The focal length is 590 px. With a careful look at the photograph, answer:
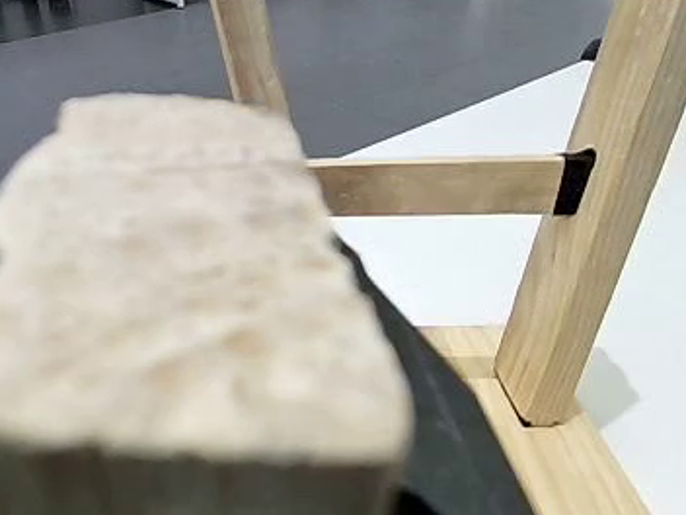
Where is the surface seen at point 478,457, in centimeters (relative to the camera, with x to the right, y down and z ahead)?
(1.3, 1.9, 6.2)

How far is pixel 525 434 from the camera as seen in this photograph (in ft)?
1.036

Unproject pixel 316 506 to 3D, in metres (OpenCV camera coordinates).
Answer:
(-0.003, 0.024, 0.059)

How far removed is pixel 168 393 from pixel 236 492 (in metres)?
0.011

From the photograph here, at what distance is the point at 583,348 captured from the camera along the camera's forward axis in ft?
1.000

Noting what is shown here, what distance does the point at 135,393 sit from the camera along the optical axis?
5.5 centimetres

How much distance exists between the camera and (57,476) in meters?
0.054

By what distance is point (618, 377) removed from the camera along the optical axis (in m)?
0.371

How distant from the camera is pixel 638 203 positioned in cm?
26.1

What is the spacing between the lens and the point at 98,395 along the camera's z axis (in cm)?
5.4

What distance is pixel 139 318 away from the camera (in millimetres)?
59

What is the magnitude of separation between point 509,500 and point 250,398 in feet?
0.084

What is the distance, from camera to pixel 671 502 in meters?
0.305

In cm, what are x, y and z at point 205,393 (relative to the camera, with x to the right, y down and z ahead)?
(-1.3, 1.3, 5.6)
